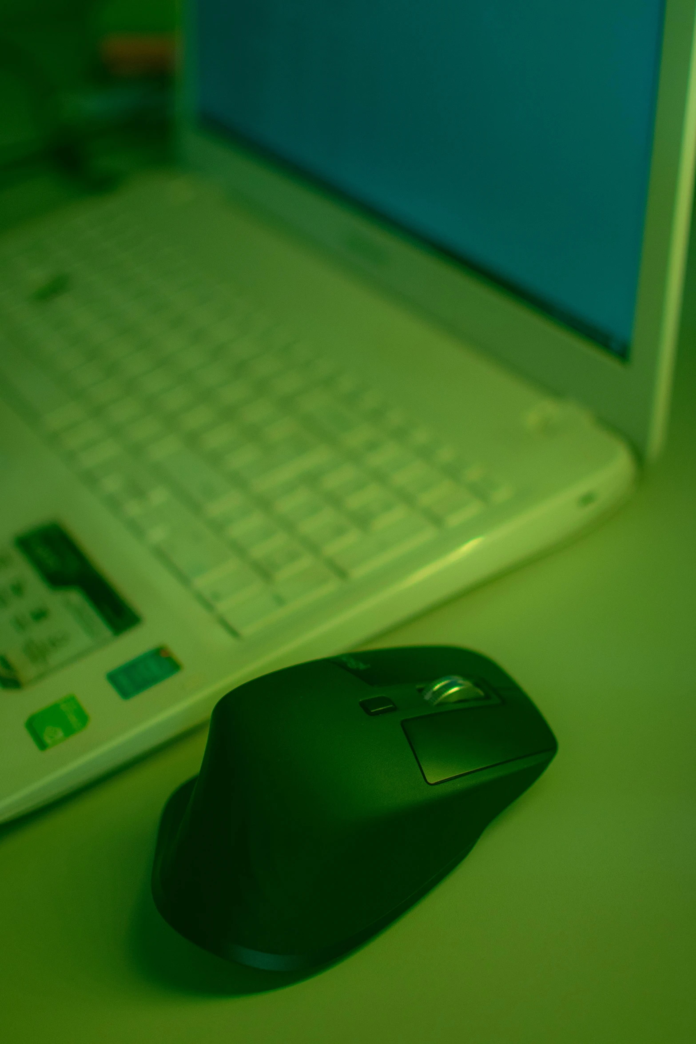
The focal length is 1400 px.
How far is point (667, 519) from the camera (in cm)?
48.7
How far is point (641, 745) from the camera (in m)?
0.410
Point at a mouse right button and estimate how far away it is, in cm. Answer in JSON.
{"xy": [476, 739], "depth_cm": 38.1}
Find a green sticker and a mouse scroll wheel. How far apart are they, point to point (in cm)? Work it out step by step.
Green sticker: pixel (143, 672), depth ~ 41.9 cm
Mouse scroll wheel: pixel (451, 691), depth ~ 38.9 cm
Gap in the image plane ~ 9.0 cm
Depth gap = 41.9 - 38.9 = 3.0 cm
Straight-line distance = sqrt(gap in the image plane**2 + depth gap**2) = sqrt(9.0**2 + 3.0**2) = 9.5 cm
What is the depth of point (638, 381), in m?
0.474
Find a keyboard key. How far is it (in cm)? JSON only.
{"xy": [383, 546], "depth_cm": 44.8}
